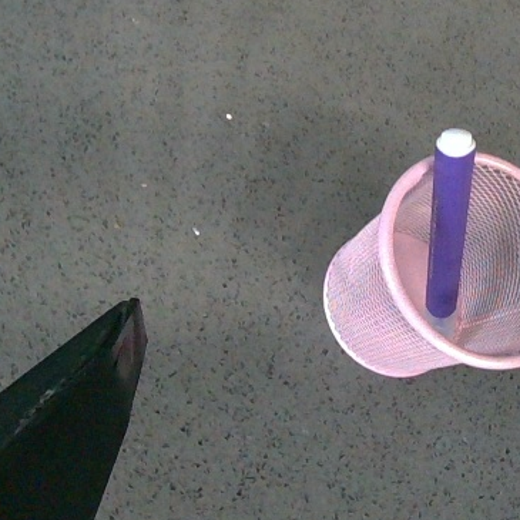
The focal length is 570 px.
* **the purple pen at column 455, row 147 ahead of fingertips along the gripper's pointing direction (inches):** 5
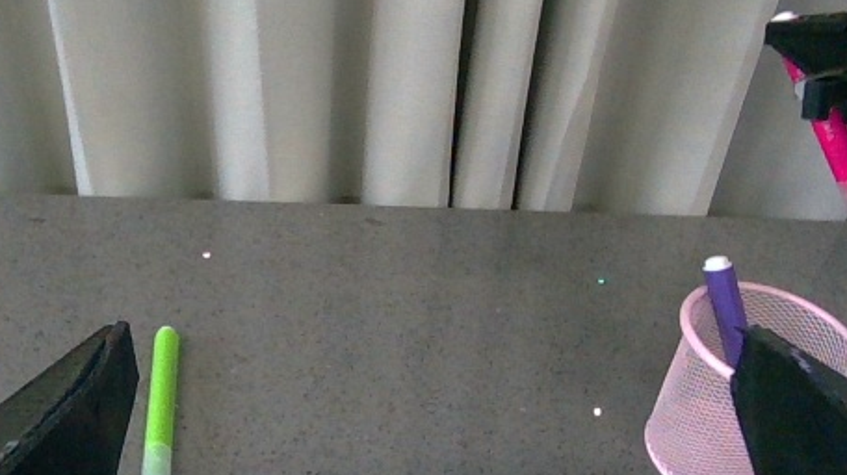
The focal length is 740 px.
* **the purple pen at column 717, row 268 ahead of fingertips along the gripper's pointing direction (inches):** 10
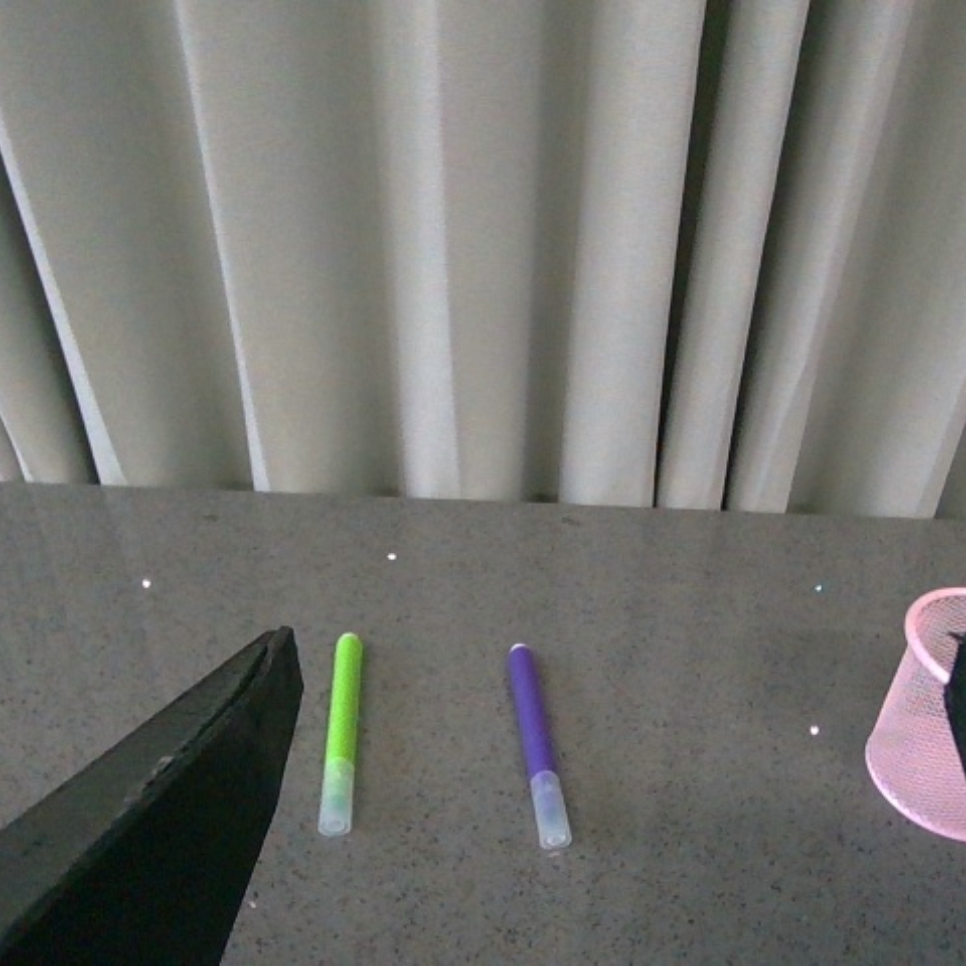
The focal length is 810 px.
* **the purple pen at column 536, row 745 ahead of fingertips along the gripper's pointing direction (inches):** 9
